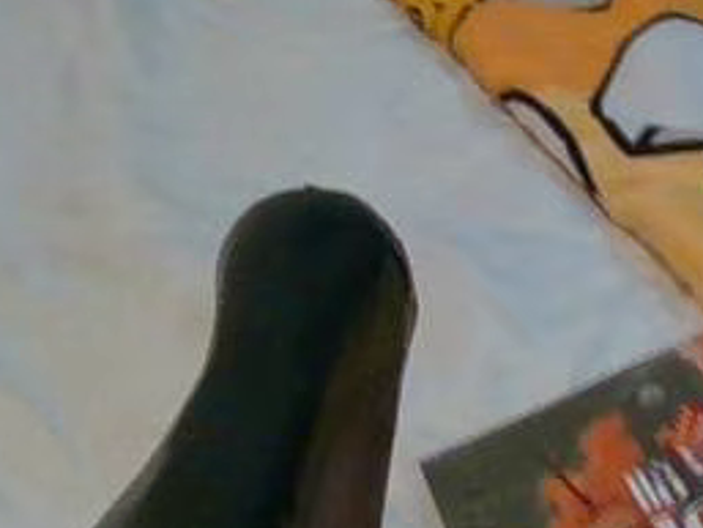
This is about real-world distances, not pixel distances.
Euclidean the spot at [39, 408]–the spot at [365, 9] - 33.4cm
distance the spot at [266, 160] to the spot at [31, 140] - 14.3cm
farther-by the spot at [365, 9] vs the spot at [469, 173] - 16.9cm
